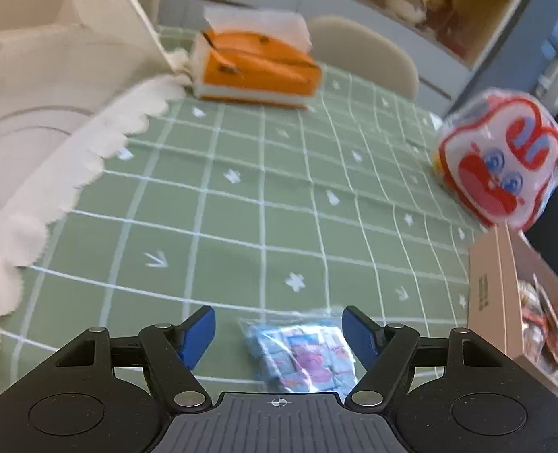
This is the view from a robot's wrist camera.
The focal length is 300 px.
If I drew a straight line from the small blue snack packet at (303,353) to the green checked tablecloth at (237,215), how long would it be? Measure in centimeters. around 12.4 cm
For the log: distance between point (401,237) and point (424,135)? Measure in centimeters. around 31.4 cm
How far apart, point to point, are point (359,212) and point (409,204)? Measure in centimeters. around 9.5 cm
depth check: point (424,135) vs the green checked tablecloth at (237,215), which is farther point (424,135)
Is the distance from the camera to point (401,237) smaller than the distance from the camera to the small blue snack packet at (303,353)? no
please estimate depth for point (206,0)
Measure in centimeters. around 92.3 cm
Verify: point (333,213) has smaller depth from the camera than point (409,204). yes
